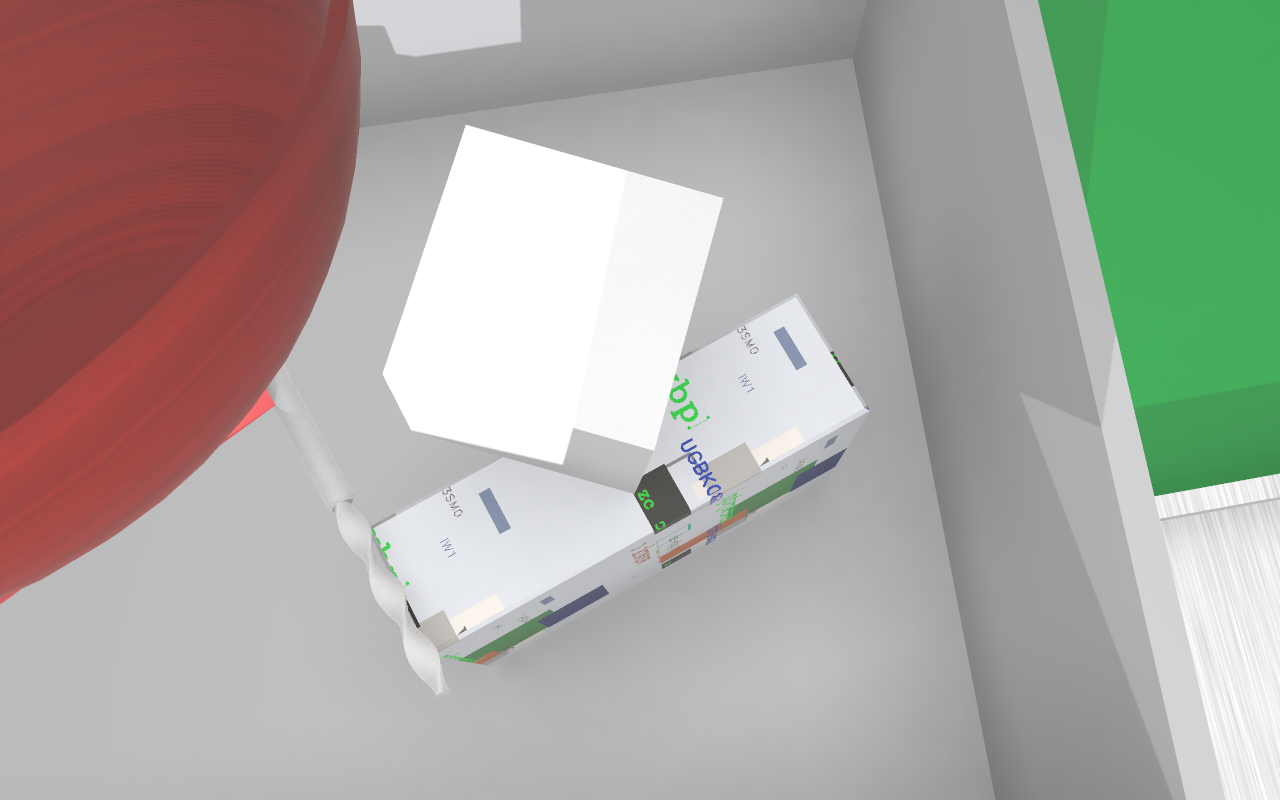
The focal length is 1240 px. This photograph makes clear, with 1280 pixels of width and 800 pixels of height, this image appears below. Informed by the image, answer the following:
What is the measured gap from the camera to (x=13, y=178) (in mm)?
235

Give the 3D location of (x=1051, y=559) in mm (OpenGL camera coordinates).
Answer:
(71, -28, -215)

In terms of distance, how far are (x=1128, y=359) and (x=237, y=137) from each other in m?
0.214

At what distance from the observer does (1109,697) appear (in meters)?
0.195

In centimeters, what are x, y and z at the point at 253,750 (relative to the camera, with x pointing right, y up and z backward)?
(-9.0, -8.2, -29.0)

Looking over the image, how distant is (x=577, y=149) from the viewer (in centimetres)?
32.3

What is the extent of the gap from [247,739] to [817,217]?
0.188 m

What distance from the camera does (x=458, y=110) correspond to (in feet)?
1.065

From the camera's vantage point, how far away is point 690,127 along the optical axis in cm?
32.3

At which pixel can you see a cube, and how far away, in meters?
[551,309], 0.191 meters

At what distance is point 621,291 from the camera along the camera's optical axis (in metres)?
0.193

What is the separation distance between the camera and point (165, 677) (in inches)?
11.62

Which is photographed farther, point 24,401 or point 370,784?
point 370,784

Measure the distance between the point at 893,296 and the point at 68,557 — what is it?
208mm

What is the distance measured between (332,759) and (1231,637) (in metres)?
0.210

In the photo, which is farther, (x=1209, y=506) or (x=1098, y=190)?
(x=1098, y=190)

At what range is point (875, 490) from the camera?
29.9cm

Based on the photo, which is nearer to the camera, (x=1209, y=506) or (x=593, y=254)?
(x=593, y=254)
